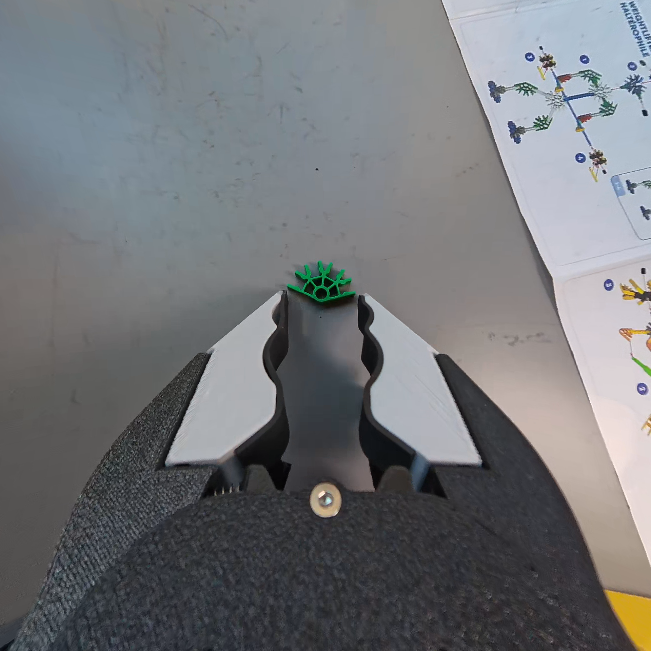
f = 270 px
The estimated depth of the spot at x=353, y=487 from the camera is 14 centimetres.
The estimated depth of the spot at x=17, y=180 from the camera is 16 centimetres.
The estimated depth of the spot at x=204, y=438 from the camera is 7 centimetres.
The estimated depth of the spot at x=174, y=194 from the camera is 16 centimetres.
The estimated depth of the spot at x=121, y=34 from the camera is 17 centimetres.
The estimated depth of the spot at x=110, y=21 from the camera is 17 centimetres.
